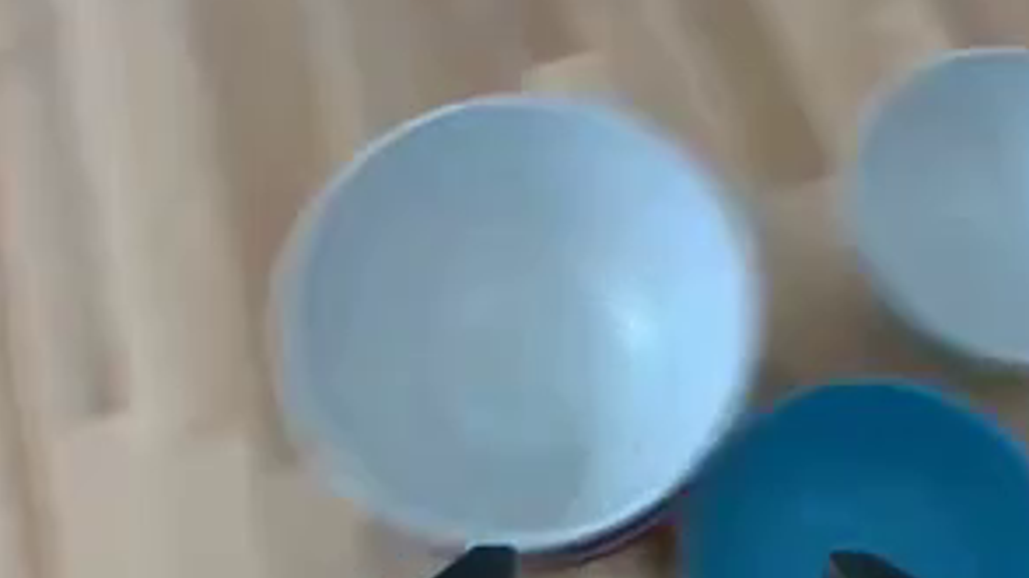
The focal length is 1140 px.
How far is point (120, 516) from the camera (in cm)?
50.6
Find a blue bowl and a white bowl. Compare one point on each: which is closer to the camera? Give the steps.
Blue bowl: at (876, 471), depth ≈ 48.6 cm
White bowl: at (519, 299), depth ≈ 41.1 cm
Compare the depths: 41.1 < 48.6
Closer to the camera: white bowl
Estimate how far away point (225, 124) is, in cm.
57.6
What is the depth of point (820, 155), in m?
0.576
